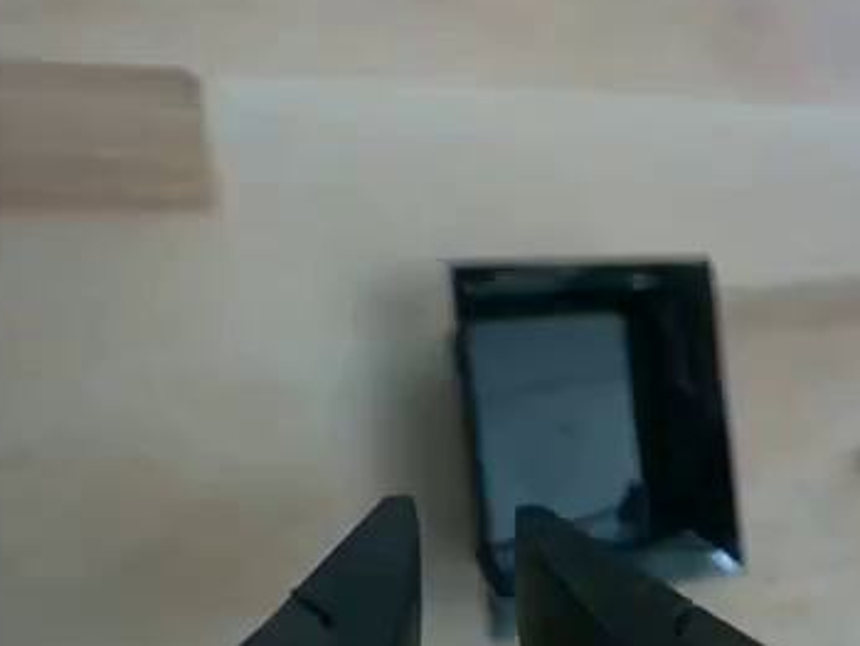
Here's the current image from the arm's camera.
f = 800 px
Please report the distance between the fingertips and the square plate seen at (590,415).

about 2.3 inches

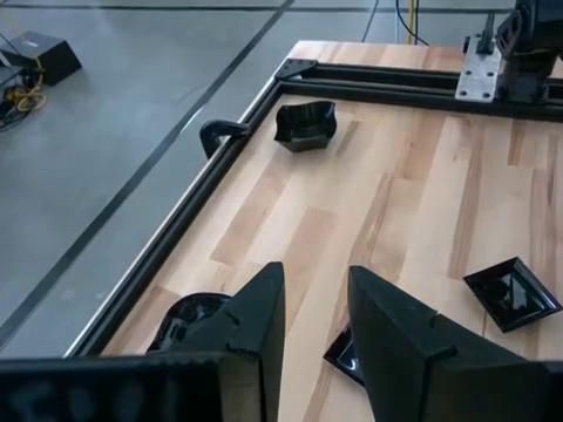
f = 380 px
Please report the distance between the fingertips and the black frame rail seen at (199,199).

about 17.0 inches

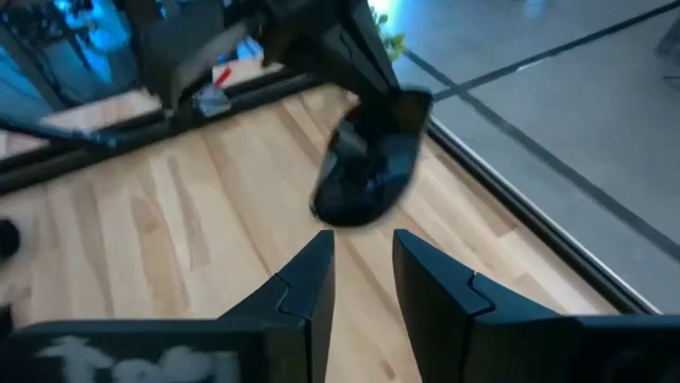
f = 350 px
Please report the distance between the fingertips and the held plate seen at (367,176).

about 4.6 inches

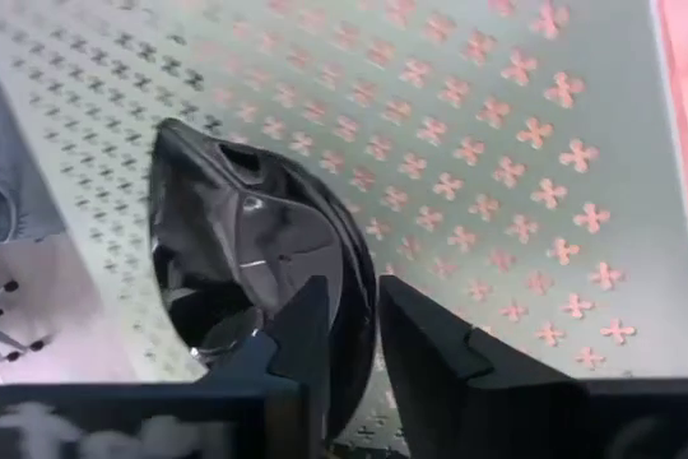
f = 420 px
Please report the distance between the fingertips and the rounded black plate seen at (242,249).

about 1.7 inches

